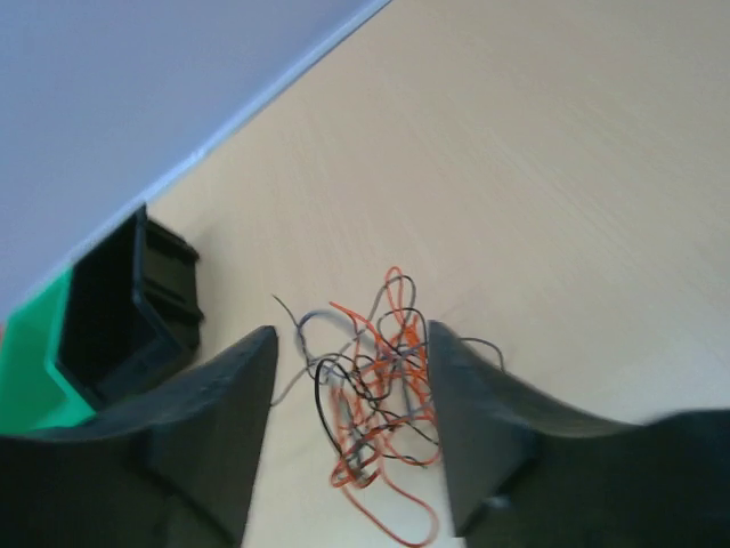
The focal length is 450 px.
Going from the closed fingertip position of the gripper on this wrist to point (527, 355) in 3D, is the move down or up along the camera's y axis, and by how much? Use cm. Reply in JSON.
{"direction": "down", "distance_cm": 2.8}

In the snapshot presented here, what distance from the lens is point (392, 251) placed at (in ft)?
1.19

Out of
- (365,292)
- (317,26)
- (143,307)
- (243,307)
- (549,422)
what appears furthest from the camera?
(317,26)

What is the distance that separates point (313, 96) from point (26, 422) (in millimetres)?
482

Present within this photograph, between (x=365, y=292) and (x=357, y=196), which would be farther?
(x=357, y=196)

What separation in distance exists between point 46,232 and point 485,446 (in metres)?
0.80

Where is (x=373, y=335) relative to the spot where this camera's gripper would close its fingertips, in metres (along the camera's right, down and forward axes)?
(0.010, 0.024, 0.187)

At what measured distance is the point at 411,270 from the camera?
34.5 centimetres

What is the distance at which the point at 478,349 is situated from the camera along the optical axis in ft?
0.94

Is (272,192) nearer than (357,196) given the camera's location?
No

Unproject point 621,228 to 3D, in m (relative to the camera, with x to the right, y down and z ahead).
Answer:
(0.155, -0.030, 0.274)

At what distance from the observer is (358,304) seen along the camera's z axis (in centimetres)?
35.7

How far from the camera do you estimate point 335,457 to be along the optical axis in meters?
0.31

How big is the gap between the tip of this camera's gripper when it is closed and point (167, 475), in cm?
8.5

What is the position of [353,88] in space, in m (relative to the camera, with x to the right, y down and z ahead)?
(-0.016, -0.213, 0.507)

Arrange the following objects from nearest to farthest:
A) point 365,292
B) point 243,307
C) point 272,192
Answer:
point 365,292 < point 243,307 < point 272,192

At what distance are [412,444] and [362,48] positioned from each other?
1.508 ft

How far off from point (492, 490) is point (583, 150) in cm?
29.8

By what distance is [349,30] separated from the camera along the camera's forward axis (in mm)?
584

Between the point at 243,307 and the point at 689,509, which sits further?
the point at 243,307

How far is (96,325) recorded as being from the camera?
0.47 metres

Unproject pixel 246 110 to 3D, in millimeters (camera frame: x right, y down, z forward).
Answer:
(-169, -234, 630)

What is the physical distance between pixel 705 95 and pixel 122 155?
66.7cm

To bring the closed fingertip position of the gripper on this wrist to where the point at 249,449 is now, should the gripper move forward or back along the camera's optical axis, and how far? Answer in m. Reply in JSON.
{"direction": "back", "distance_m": 0.035}

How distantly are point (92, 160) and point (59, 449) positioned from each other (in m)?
0.70

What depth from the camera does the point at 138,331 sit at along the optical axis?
500mm

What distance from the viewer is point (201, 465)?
83 millimetres
